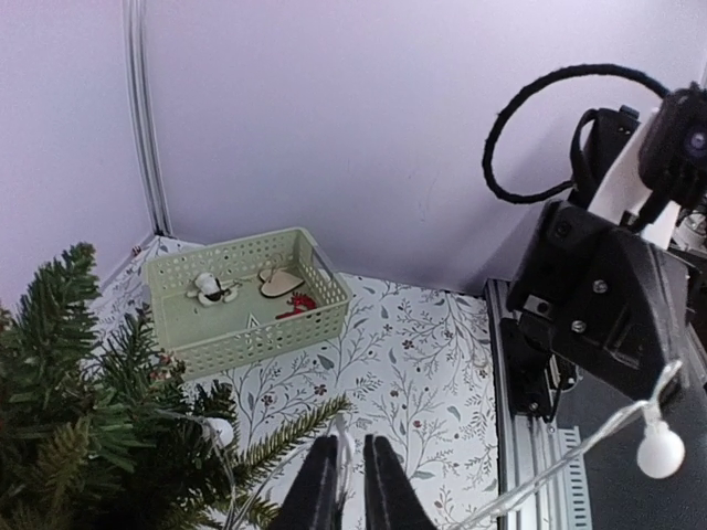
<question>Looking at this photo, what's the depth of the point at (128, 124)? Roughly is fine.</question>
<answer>About 63 centimeters from the camera.</answer>
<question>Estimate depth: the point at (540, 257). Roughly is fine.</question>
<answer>Close to 17 centimeters.</answer>
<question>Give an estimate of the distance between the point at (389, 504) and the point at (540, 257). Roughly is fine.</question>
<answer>The distance is about 14 centimeters.</answer>
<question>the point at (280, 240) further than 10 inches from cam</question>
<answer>Yes</answer>
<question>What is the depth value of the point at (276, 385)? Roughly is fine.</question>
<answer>Looks like 50 centimeters.</answer>
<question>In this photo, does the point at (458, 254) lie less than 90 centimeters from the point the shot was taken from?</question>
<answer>Yes</answer>
